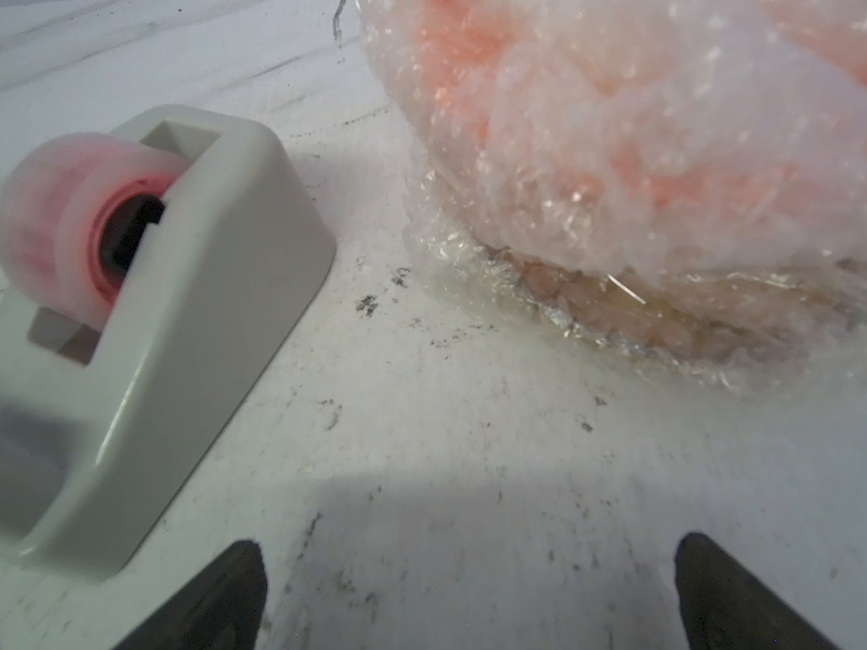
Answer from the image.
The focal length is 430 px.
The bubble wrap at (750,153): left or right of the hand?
In the photo, the bubble wrap at (750,153) is found to the right of the gripper.
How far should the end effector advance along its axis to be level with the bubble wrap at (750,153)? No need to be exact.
Looking down the gripper's axis, the fingertips are behind the bubble wrap at (750,153) by 2 cm.
